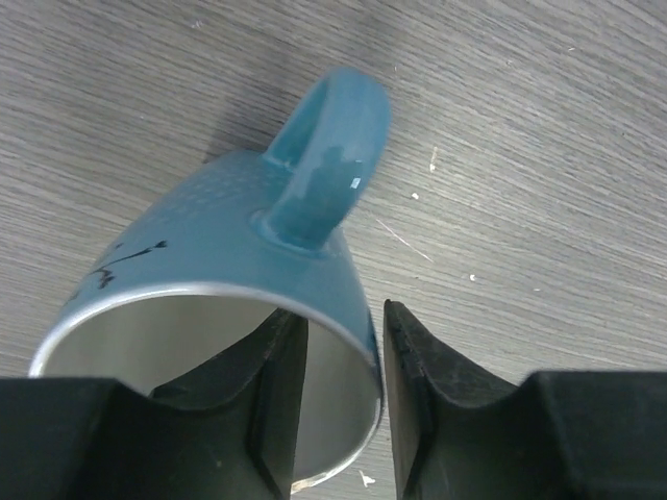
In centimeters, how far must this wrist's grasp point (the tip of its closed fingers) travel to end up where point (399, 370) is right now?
5.9

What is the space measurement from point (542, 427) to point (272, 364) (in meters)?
0.063

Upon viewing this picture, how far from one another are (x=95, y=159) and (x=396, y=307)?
13.5cm

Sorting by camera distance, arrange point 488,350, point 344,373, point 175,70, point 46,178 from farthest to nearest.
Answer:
point 488,350 → point 46,178 → point 175,70 → point 344,373

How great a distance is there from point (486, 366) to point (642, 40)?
0.579 feet

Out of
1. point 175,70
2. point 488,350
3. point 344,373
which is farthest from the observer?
point 488,350

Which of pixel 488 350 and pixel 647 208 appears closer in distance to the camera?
pixel 647 208

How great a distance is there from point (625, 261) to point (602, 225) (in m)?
0.029

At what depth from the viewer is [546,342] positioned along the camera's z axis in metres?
0.247

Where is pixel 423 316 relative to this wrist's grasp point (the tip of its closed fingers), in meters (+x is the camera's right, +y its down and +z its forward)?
(0.044, 0.016, 0.083)

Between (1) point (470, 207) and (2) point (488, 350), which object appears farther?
(2) point (488, 350)

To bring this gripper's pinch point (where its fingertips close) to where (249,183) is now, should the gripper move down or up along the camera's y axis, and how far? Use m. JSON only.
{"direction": "up", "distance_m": 0.037}

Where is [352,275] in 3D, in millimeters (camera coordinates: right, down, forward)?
(5, 7, 119)

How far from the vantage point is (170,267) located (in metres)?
0.091

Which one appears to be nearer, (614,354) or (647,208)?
(647,208)

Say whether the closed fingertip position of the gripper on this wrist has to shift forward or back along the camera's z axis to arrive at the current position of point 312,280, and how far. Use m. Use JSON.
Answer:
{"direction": "back", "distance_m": 0.052}

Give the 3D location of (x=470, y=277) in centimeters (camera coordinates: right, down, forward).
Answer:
(6.8, 1.4, 21.9)

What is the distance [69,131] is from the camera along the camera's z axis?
0.573 ft

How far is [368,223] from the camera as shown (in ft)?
0.658

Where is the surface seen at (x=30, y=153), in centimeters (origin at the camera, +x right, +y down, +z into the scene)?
(-11.8, -3.8, 17.9)

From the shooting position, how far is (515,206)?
0.197m

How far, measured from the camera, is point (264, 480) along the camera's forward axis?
2.81 inches

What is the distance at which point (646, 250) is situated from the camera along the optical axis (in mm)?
213

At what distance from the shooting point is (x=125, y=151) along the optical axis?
18.0 cm

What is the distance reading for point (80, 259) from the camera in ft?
0.682

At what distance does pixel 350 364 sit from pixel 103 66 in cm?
13.5

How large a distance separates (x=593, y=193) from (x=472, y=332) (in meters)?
0.093
